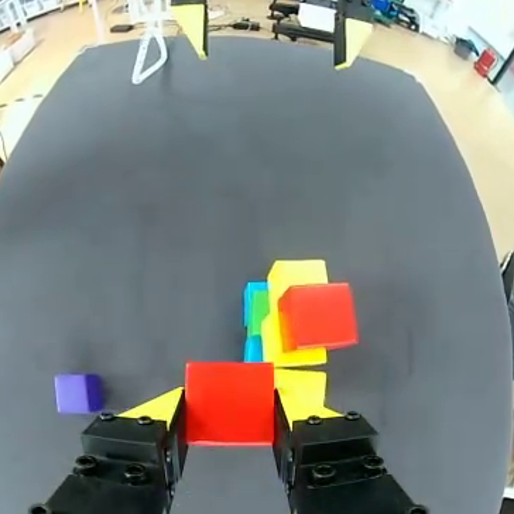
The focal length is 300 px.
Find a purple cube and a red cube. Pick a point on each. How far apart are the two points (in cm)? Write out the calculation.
Purple cube: at (79, 391), depth ≈ 18.9 cm
Red cube: at (318, 318), depth ≈ 13.2 cm
Difference in the image plane ≈ 16.8 cm
Depth difference = 18.9 - 13.2 = 5.7 cm
Total distance = √(difference in the image plane² + depth difference²) = √(16.8² + 5.7²) = 17.7 cm
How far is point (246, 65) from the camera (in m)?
0.373
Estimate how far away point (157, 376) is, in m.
0.228
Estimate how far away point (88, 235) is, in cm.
26.4
